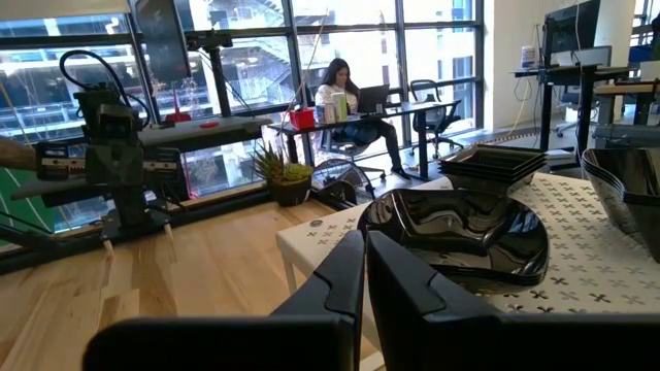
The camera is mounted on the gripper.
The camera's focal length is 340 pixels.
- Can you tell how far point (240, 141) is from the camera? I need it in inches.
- About 47.4 inches from the camera.
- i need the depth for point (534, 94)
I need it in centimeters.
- Maybe 456.2 centimeters.
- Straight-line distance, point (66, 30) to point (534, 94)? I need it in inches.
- 212.2 inches
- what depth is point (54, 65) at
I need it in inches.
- 116.5 inches from the camera.
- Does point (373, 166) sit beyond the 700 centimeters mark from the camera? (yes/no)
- No.
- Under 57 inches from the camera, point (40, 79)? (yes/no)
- No.
